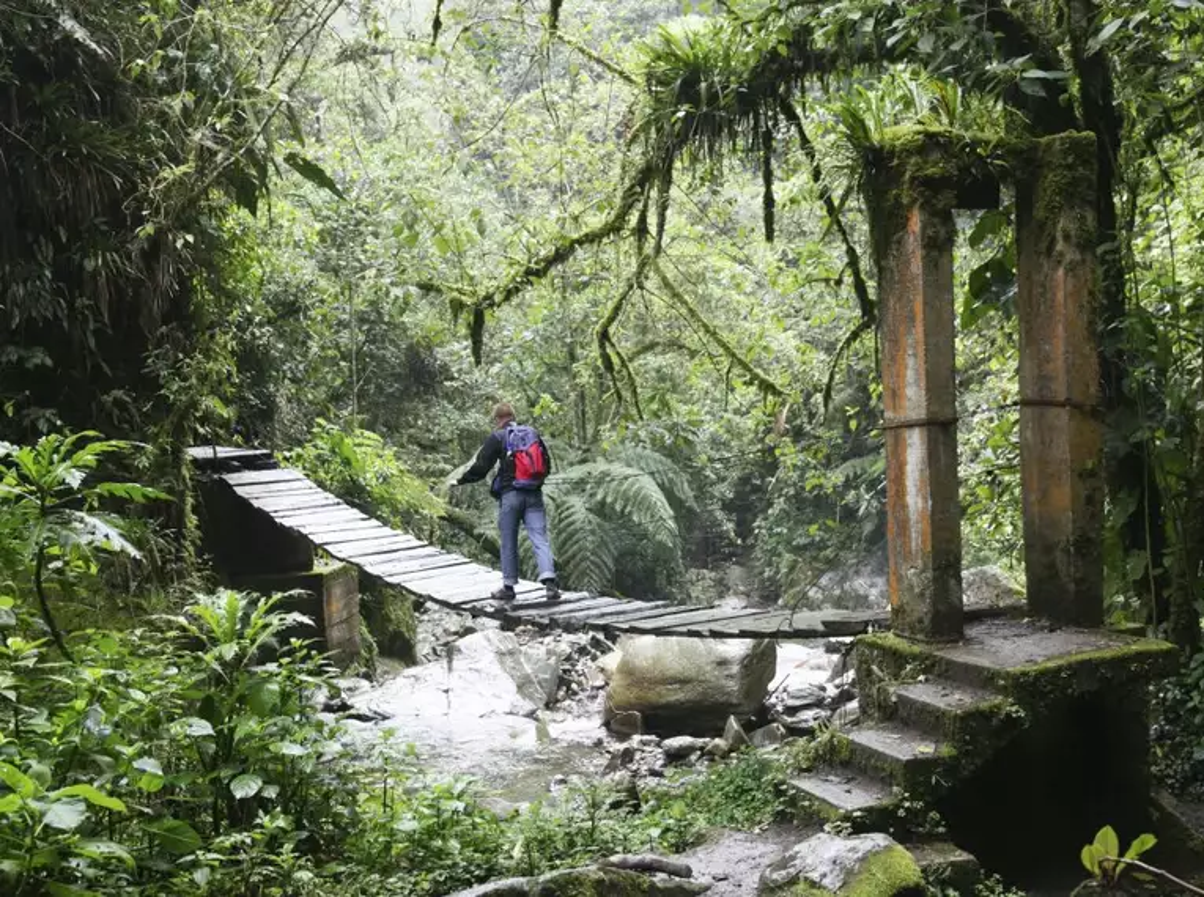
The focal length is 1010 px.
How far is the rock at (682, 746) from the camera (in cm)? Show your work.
Edge pixels: (662, 751), (709, 741)
True size ≈ 31.6 cm
Size in the image = √((709 - 662)² + (751 - 741)²) = 48 px
Depth = focal length × true size / size in the image = 1010 × 31.6 / 48 = 664.9 cm
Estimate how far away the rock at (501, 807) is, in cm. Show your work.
Edge pixels: (476, 800), (523, 811)
True size ≈ 26.3 cm
Size in the image = √((523 - 476)² + (811 - 800)²) = 48 px
Depth = focal length × true size / size in the image = 1010 × 26.3 / 48 = 553.4 cm
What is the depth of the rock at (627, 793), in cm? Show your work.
Edge pixels: (627, 772), (627, 809)
True size ≈ 16.8 cm
Size in the image = 809 - 772 = 37 px
Depth = focal length × true size / size in the image = 1010 × 16.8 / 37 = 458.6 cm
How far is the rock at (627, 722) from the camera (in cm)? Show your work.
Edge pixels: (606, 724), (642, 724)
True size ≈ 26.2 cm
Size in the image = 642 - 606 = 36 px
Depth = focal length × true size / size in the image = 1010 × 26.2 / 36 = 735.1 cm
